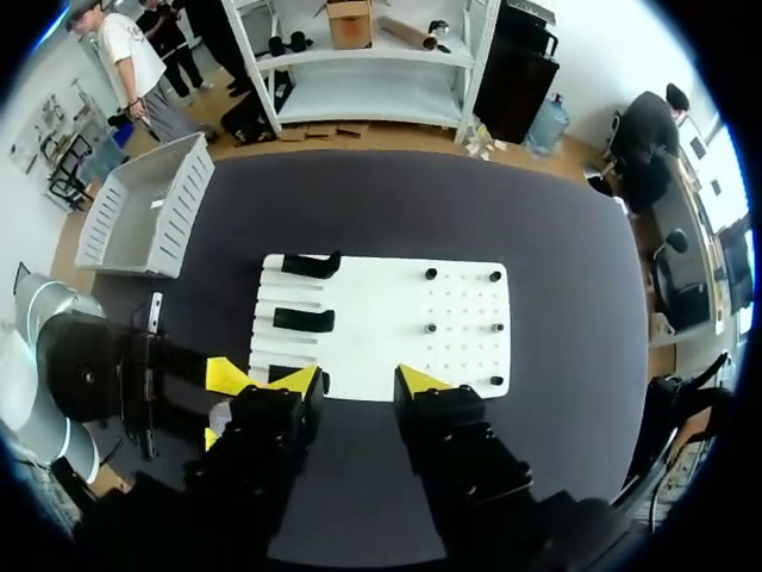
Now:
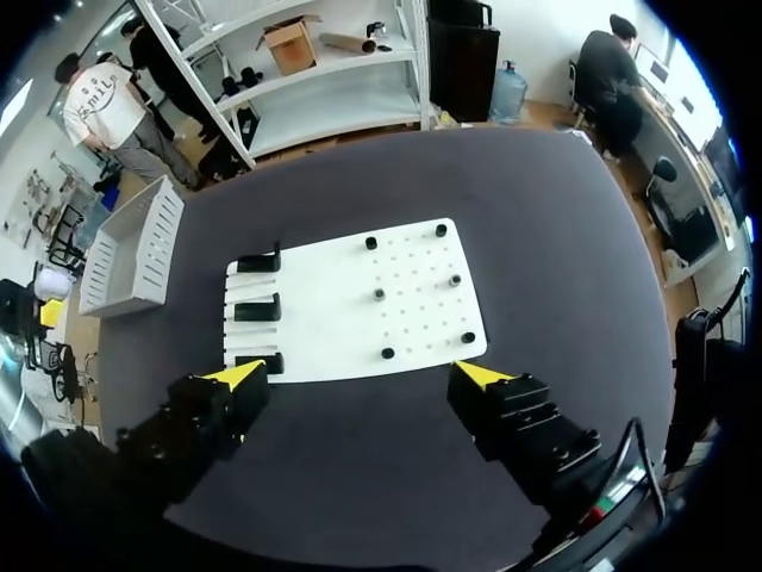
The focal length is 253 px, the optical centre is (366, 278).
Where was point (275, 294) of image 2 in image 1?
[330, 310]
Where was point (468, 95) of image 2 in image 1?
[509, 115]
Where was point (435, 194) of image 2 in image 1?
[493, 236]
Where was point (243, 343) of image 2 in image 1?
[276, 349]
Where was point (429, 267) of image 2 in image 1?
[478, 309]
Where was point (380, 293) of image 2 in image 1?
[433, 328]
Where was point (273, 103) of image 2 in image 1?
[313, 72]
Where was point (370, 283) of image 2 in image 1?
[423, 313]
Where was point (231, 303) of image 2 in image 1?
[265, 301]
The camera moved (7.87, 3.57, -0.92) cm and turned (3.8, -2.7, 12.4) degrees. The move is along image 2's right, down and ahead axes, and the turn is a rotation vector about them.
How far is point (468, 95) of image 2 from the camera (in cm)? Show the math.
In image 1: (509, 115)
Lens distortion: too large to triangulate
Depth by eye ≈ 112.9 cm
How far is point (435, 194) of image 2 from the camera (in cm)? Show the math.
In image 1: (493, 236)
Lens distortion: too large to triangulate
Depth by eye ≈ 30.4 cm
